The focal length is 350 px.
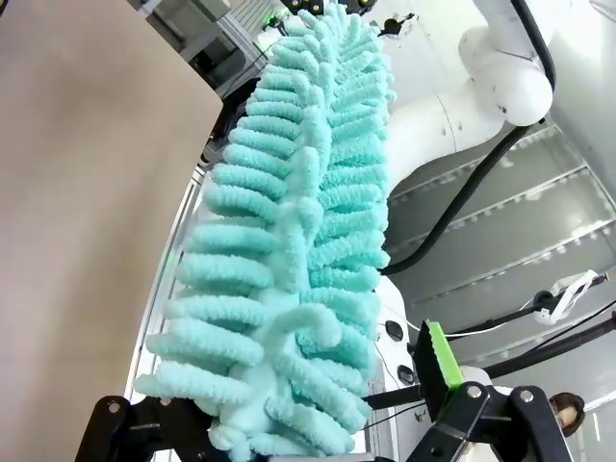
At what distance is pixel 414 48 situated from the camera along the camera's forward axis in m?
2.96

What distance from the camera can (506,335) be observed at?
203.6 centimetres

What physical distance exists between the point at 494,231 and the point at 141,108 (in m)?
2.54

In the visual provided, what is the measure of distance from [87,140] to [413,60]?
3.41 m

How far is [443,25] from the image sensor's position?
274.2 centimetres

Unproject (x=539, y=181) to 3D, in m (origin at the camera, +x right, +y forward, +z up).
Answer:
(1.819, 2.378, 0.546)

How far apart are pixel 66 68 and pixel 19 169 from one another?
0.23m

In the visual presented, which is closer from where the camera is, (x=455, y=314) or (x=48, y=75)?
(x=48, y=75)

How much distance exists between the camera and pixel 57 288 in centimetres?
30.6

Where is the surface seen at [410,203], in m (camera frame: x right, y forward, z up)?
(0.876, 3.090, 0.416)

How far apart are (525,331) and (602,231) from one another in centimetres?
99.4

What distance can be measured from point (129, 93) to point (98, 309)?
15.92 inches

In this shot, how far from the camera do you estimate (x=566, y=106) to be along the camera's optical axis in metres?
2.22

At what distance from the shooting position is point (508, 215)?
242.4 centimetres

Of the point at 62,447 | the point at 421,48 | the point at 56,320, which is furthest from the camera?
the point at 421,48

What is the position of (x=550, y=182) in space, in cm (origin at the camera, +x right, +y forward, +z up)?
(189.5, 232.6, 53.6)

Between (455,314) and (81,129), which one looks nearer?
(81,129)

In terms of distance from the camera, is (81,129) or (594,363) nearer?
(81,129)

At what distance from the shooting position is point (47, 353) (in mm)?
266

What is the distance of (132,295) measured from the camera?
1.298ft

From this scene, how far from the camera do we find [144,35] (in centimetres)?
63.4

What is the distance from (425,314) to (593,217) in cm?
153.0

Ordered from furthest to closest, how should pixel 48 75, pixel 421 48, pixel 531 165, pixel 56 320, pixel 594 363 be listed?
1. pixel 421 48
2. pixel 531 165
3. pixel 594 363
4. pixel 48 75
5. pixel 56 320
